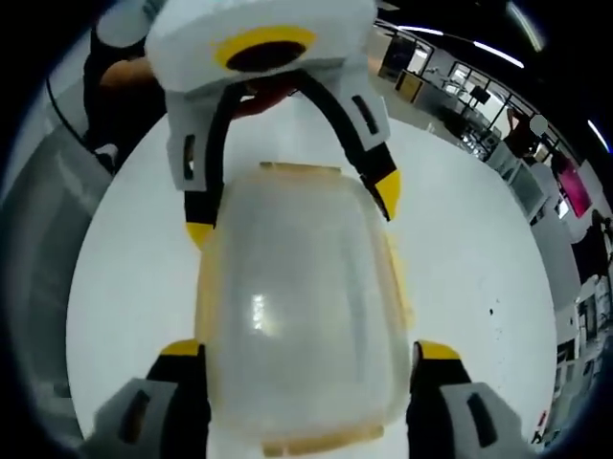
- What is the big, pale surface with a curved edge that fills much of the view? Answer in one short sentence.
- It is a white tabletop.
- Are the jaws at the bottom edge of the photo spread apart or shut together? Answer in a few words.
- Spread apart
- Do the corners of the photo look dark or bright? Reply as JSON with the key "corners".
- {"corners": "dark"}
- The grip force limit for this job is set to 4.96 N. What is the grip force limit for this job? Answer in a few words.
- 4.96 N
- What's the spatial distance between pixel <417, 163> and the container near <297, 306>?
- Estimated: 13.7 inches.
